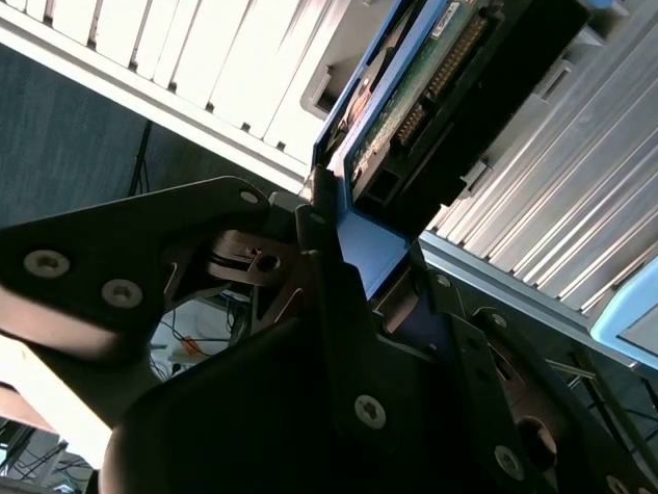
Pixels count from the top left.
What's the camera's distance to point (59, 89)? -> 1.150 meters.
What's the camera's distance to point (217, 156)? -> 1.248 meters.
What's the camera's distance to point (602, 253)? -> 0.489 meters.
